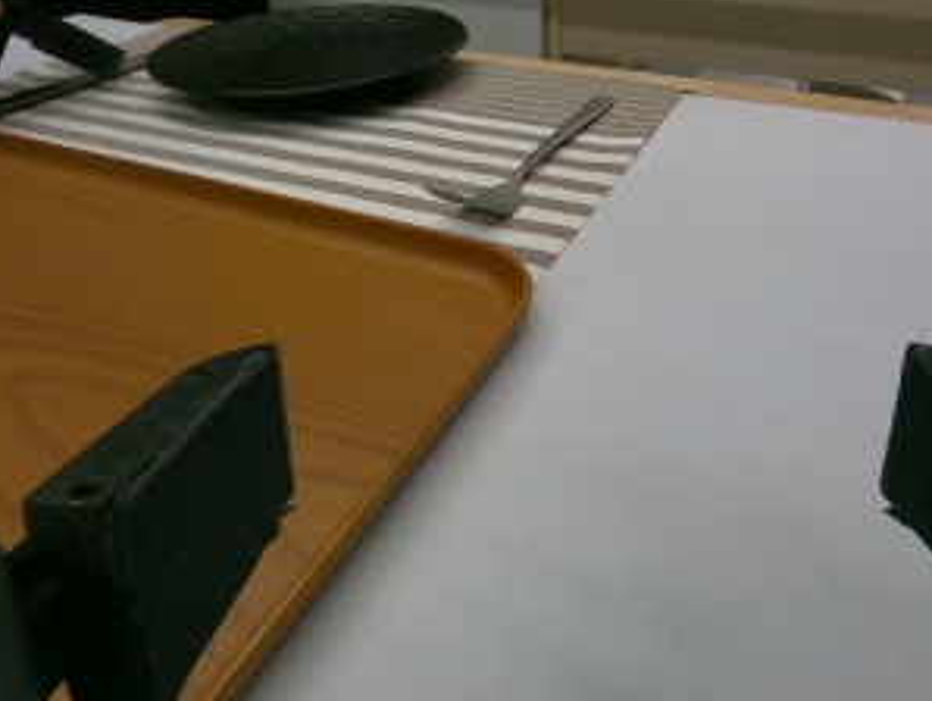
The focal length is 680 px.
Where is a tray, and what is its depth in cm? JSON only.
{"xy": [70, 270], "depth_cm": 26.7}
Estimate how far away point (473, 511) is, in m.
0.178
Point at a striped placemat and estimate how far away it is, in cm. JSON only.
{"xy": [445, 133], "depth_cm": 37.9}
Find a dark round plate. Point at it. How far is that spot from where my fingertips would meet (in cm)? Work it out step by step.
Where the fingertips would meet: at (577, 364), depth ≈ 11.2 cm
Dark round plate: at (323, 51), depth ≈ 48.6 cm
Ahead = object depth − fingertip depth = 48.6 − 11.2 = 37.4 cm
Right of the fingertips ≈ -15.2 cm
Down from the fingertips ≈ -20.2 cm
Straight-line distance = √(ahead² + right² + down²) = √(37.4² + (-15.2)² + (-20.2)²) = 45.1 cm
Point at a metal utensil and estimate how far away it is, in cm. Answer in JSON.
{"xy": [498, 198], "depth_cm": 31.3}
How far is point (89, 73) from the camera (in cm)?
47.4
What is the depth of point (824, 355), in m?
0.226
